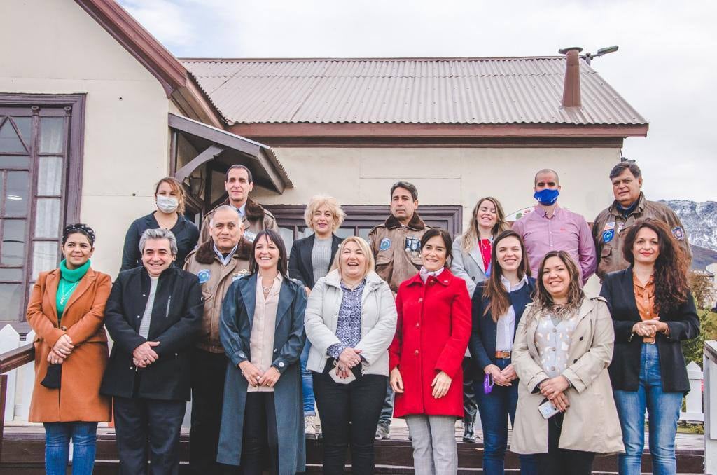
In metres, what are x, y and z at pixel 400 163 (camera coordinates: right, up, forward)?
(0.56, 0.97, 8.75)

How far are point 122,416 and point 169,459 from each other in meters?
0.43

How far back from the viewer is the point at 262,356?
14.7ft

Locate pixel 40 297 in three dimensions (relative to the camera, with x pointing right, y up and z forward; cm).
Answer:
(-222, -42, 465)

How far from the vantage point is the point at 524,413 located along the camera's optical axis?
162 inches

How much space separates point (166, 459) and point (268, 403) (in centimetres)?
77

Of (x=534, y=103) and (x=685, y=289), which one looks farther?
(x=534, y=103)

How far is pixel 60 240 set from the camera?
685 cm

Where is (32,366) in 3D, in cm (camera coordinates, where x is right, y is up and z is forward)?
(-295, -117, 605)

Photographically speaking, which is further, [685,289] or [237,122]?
[237,122]

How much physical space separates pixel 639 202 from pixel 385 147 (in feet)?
14.1

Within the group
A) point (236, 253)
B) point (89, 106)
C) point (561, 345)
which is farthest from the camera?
point (89, 106)

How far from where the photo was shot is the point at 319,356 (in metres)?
4.42

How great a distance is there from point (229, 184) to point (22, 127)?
3.07 m

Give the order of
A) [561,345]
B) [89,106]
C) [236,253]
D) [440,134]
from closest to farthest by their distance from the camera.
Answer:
1. [561,345]
2. [236,253]
3. [89,106]
4. [440,134]

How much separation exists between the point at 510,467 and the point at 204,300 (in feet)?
8.79

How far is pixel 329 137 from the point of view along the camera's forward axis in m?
8.78

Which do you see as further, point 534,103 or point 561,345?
point 534,103

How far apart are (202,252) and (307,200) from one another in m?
3.94

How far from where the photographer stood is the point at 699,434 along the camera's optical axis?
6.73 metres

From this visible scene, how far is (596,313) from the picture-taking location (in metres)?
4.17

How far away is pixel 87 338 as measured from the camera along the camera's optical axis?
180 inches

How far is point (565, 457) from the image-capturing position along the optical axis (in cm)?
405
